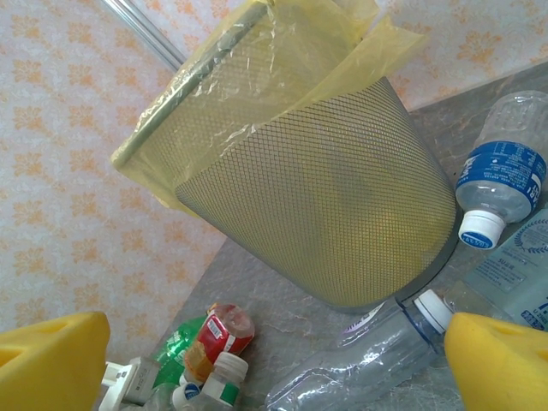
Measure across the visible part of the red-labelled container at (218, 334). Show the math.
Real size ≈ 10.7 cm
Edge pixels: (198, 381), (240, 308)
Size in pixels = √((240 - 198)² + (381 - 308)²) = 84 px
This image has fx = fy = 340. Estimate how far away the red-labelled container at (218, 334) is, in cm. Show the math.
Distance = focal length × real size / size in pixels = 340 × 10.7 / 84 = 43.3 cm
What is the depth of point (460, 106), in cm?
48.4
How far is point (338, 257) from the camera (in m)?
0.303
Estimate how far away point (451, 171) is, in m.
0.408
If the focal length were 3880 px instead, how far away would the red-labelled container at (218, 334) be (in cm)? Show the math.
Distance = focal length × real size / size in pixels = 3880 × 10.7 / 84 = 494.2 cm
